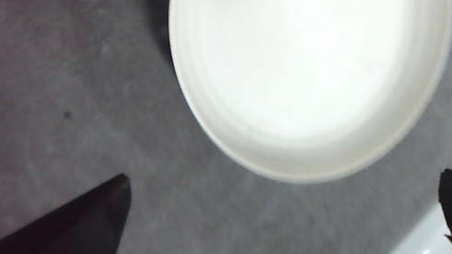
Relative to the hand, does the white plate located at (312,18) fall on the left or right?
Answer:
Right, that's it.
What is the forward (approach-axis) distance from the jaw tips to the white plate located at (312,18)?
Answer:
I'd say 6.8 in.
